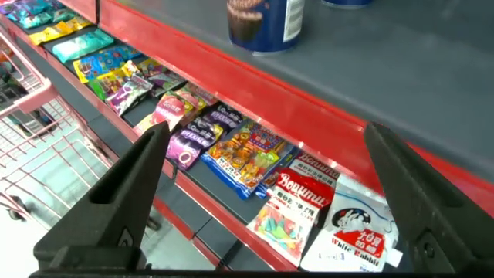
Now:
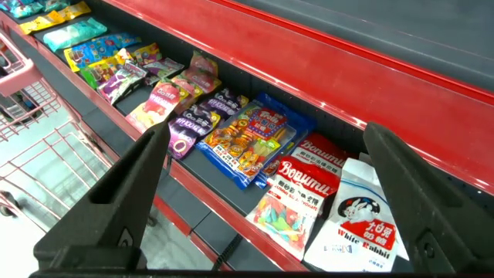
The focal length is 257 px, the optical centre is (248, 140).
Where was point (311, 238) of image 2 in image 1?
[307, 246]
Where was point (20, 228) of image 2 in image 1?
[27, 231]
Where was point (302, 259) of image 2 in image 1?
[299, 265]
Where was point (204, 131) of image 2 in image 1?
[208, 143]
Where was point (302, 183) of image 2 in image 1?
[300, 194]
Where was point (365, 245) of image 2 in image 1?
[356, 253]
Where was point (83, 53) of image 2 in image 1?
[92, 65]
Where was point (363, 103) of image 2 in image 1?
[342, 152]
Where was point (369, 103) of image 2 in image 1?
[346, 152]
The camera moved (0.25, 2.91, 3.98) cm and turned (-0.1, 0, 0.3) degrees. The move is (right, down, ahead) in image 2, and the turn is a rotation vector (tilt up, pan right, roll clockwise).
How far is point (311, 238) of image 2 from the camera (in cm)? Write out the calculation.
Match in image 1: (307, 246)
Lens distortion: small
With the camera's turn undone = (307, 246) rotated by (0.1, 0, -0.3) degrees = (308, 245)
Shift in y = 245 - 238 = 7 px, too small to triangulate
Depth ≈ 48.2 cm
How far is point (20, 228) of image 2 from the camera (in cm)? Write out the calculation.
Match in image 1: (27, 231)
Lens distortion: small
With the camera's turn undone = (27, 231) rotated by (0.1, 0, -0.3) degrees = (28, 232)
Shift in x = 28 - 20 = 8 px, too small to triangulate
Depth ≈ 106.0 cm
